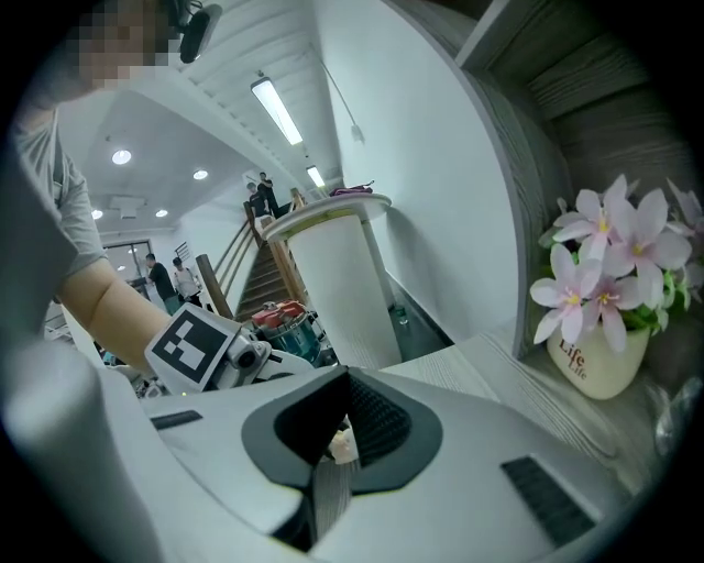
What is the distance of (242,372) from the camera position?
0.127 metres

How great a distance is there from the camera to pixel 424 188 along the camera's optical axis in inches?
19.85

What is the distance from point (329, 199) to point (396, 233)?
2.464ft

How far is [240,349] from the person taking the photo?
127 millimetres

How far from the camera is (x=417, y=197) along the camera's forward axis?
0.581 meters

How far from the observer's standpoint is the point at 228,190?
10.234 ft

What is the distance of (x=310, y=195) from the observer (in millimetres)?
4819

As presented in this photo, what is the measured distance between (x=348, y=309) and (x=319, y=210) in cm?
31.7

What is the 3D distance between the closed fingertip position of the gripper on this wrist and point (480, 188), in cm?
40.1

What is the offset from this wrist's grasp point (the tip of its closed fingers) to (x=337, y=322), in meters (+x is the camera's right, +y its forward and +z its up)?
(-0.044, 0.443, -0.095)

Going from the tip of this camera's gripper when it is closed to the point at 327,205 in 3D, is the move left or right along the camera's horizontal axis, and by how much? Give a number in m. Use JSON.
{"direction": "left", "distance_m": 0.062}

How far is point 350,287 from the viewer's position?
0.529 metres

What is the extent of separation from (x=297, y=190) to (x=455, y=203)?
4147 mm

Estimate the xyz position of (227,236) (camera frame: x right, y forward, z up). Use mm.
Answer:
(-2552, 2876, 861)

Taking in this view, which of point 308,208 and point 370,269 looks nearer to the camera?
point 308,208

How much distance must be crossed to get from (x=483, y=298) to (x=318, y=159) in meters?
3.848

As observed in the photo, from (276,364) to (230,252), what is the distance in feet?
11.903

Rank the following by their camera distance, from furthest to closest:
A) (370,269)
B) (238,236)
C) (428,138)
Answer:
1. (238,236)
2. (370,269)
3. (428,138)

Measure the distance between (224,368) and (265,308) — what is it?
0.822 meters

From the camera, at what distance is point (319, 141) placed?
2.398m

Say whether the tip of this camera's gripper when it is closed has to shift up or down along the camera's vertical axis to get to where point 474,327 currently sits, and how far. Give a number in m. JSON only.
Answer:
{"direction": "down", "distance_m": 0.105}

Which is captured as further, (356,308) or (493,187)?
(356,308)

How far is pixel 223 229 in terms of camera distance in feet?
9.263

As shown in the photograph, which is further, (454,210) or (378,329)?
(378,329)

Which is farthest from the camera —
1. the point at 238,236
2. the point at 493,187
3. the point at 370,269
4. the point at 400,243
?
the point at 238,236

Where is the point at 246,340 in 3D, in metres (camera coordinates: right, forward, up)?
(-0.098, 0.135, -0.057)

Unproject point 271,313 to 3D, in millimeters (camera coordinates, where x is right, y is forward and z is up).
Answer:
(-411, 786, -178)
